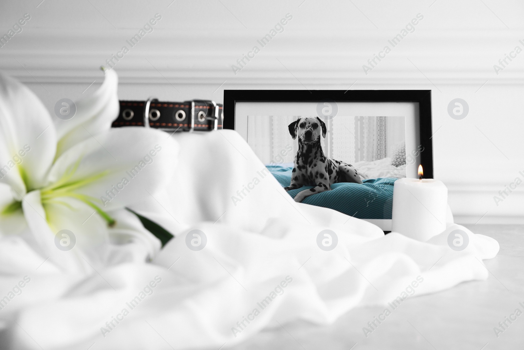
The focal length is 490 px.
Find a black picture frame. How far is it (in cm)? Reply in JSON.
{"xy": [344, 97], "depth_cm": 81.4}
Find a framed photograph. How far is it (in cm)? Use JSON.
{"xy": [342, 140], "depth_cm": 80.8}
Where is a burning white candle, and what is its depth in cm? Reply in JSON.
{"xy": [419, 207], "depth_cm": 55.2}
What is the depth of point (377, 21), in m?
0.82
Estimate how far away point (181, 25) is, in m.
0.83
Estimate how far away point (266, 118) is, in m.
0.81
